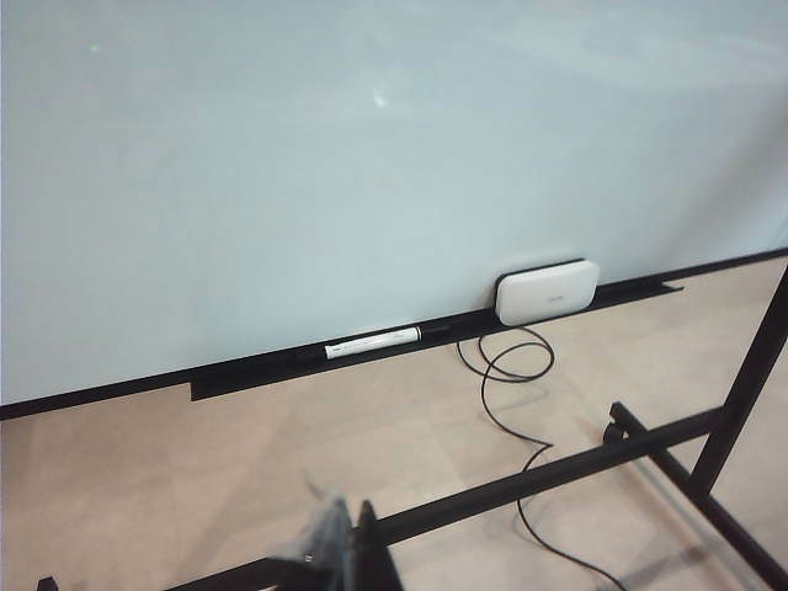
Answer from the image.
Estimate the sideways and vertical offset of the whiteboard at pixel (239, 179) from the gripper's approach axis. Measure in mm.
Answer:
left 134 millimetres and down 63 millimetres
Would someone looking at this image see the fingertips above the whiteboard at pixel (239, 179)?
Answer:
no
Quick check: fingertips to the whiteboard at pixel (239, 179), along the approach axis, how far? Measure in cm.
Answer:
39.6 centimetres
